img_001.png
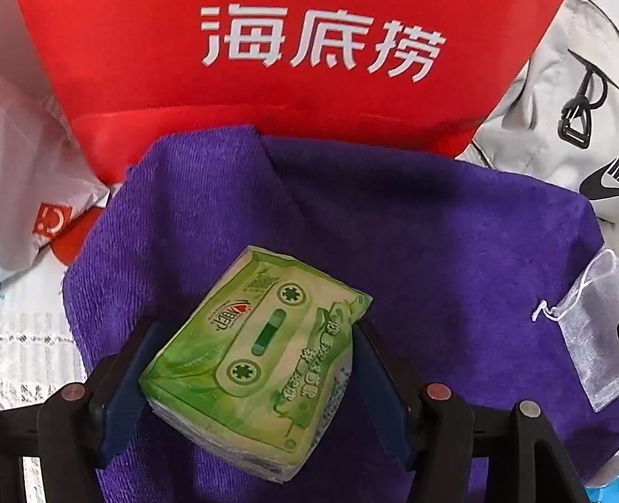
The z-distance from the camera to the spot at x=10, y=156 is 0.102 m.
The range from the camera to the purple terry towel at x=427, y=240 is 0.190 m.
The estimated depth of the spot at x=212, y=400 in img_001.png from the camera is 0.085 m.
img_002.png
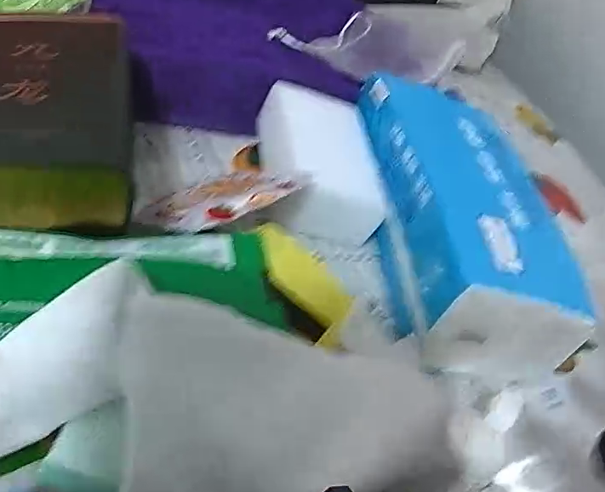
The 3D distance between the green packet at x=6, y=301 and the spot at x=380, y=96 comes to 0.215 m.
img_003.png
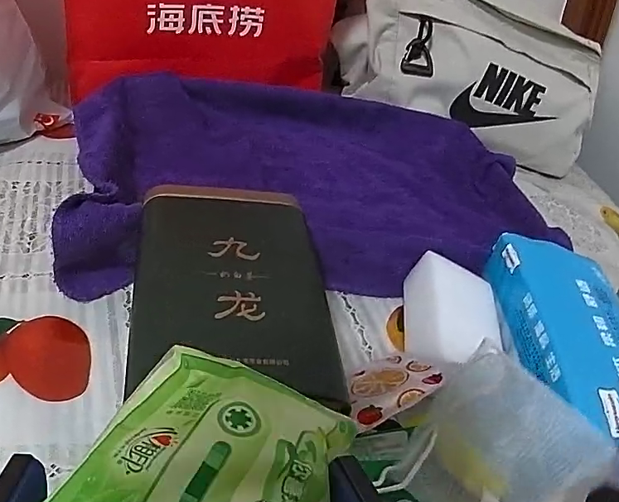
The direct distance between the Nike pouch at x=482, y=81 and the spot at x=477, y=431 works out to 0.391 m.
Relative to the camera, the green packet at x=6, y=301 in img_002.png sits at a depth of 0.131 m.
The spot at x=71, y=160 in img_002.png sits 0.142 m from the camera.
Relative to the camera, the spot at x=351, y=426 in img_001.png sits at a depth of 0.139 m.
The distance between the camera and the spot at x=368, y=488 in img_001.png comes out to 0.128 m.
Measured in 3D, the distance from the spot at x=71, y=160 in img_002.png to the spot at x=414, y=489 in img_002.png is 0.145 m.
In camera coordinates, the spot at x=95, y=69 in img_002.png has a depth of 0.181 m.
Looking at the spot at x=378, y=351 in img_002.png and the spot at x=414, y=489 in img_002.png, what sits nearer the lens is the spot at x=414, y=489 in img_002.png.
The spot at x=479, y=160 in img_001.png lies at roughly 0.246 m from the camera.
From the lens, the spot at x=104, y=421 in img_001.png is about 0.062 m away.
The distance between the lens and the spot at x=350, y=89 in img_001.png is 0.133 m.
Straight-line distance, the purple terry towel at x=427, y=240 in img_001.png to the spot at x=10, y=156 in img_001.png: 0.221 m.
